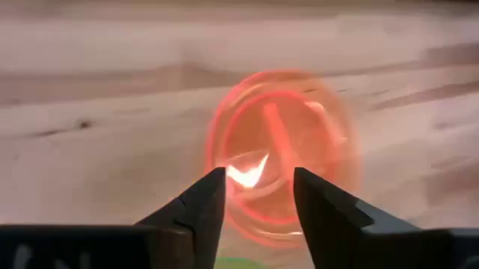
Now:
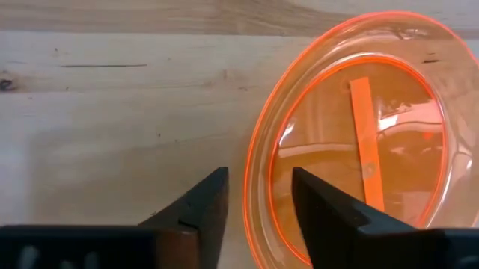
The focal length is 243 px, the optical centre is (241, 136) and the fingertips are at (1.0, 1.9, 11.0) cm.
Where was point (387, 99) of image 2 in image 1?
[288, 114]
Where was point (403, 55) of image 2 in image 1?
[292, 90]
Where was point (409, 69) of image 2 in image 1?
[297, 96]
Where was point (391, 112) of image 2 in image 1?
[292, 121]
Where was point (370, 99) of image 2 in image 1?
[278, 115]
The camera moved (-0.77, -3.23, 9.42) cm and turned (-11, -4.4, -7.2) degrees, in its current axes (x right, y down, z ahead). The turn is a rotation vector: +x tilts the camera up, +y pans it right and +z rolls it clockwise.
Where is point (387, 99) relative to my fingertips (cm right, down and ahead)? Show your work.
Match in image 1: (288, 114)
Lens distortion: small
Corrected for the turn = (288, 114) rotated by (11, 4.4, 7.2) degrees = (315, 72)
Disparity in x = 315 - 387 = -72 px
Pixels from centre = 315 - 241 = 74 px
Depth = (focal length × move right - pixels from centre × move ahead) / disparity = (243 × (-0.77) - 74 × 9.42) / (-72) = (-187.11 - 697.08) / (-72) = -884.19 / (-72) = 12.3 cm
Right of the camera = (x - centre x) × depth / focal length = (387 - 241) × 12.3 / 243 = 7.4 cm
Down from the camera = (y - centre y) × depth / focal length = (99 - 136) × 12.3 / 243 = -1.9 cm
Offset = (right, down, depth) - fingertips = (7.4, -1.9, 12.3) - (1.0, 1.9, 11.0) = (6.4, -3.8, 1.3) cm
Would the fingertips close on that exact spot? no
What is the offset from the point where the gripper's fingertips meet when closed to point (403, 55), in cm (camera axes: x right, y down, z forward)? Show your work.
Match in image 1: (292, 90)
Lens distortion: small
Corrected for the turn = (292, 90) rotated by (11, 4.4, 7.2) degrees = (324, 46)
Disparity in x = 324 - 403 = -79 px
Pixels from centre = 324 - 241 = 83 px
Depth = (focal length × move right - pixels from centre × move ahead) / disparity = (243 × (-0.77) - 83 × 9.42) / (-79) = (-187.11 - 781.86) / (-79) = -968.97 / (-79) = 12.3 cm
Right of the camera = (x - centre x) × depth / focal length = (403 - 241) × 12.3 / 243 = 8.2 cm
Down from the camera = (y - centre y) × depth / focal length = (55 - 136) × 12.3 / 243 = -4.1 cm
Offset = (right, down, depth) - fingertips = (8.2, -4.1, 12.3) - (1.0, 1.9, 11.0) = (7.2, -6.0, 1.3) cm
Would the fingertips close on that exact spot? no
